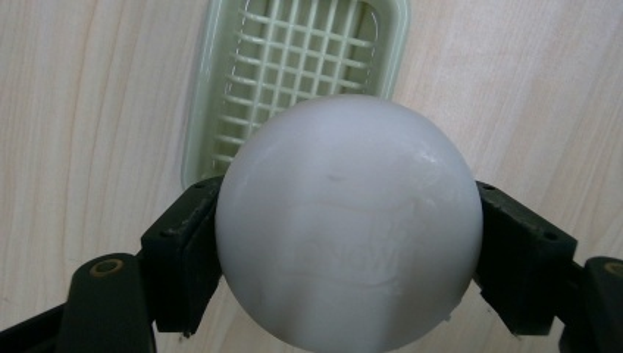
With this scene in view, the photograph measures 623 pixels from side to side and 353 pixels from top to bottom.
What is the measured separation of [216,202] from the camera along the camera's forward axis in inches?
3.35

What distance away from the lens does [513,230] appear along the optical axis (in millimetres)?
73

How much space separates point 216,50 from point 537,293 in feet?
0.460

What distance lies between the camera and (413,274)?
0.072 m

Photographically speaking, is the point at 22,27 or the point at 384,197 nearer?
the point at 384,197

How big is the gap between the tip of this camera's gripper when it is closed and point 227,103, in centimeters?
7.7

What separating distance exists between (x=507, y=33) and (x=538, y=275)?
14.4 cm

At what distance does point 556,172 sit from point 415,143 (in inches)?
5.98

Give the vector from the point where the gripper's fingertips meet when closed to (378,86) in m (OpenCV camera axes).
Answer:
(0.019, -0.047, 0.025)

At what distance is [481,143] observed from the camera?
17.2 centimetres

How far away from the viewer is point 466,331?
19.2 centimetres

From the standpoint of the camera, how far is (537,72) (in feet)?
0.540

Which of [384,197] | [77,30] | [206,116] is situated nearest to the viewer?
[384,197]

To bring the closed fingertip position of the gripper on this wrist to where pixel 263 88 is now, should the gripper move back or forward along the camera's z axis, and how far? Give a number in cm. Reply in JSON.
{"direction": "forward", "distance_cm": 4.0}

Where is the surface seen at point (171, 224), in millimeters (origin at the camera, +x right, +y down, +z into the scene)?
(-31, 10, 70)

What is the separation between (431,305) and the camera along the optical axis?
0.075 metres

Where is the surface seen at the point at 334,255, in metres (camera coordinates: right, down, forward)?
(0.005, 0.017, 0.071)

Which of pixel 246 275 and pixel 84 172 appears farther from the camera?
pixel 84 172

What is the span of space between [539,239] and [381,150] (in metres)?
0.038

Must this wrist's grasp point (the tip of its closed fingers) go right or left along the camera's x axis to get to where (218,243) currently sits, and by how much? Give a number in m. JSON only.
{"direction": "left", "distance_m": 0.033}

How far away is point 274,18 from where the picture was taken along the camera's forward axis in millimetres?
150

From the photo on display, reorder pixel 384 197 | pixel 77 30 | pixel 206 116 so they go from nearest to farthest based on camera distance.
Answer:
pixel 384 197 → pixel 206 116 → pixel 77 30

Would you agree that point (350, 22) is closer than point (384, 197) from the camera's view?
No

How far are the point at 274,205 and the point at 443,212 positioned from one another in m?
0.038

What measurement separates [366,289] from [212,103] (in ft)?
0.361

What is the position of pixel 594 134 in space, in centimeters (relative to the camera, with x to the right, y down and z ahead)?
(15.1, -2.3, 16.9)

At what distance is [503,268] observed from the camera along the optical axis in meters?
0.076
